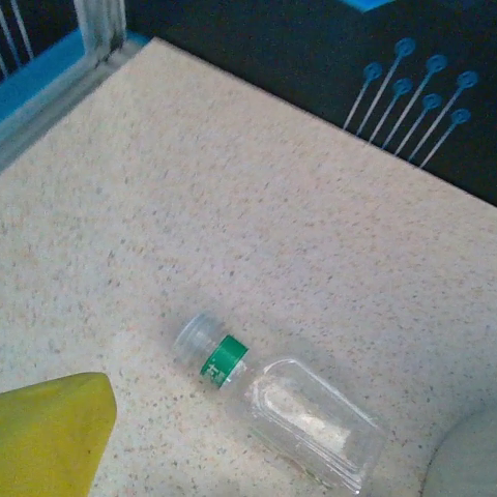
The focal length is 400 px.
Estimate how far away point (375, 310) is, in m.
0.393
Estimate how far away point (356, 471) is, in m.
0.263
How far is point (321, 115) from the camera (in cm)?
50.6
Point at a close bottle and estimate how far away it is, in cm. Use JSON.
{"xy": [297, 413], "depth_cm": 27.4}
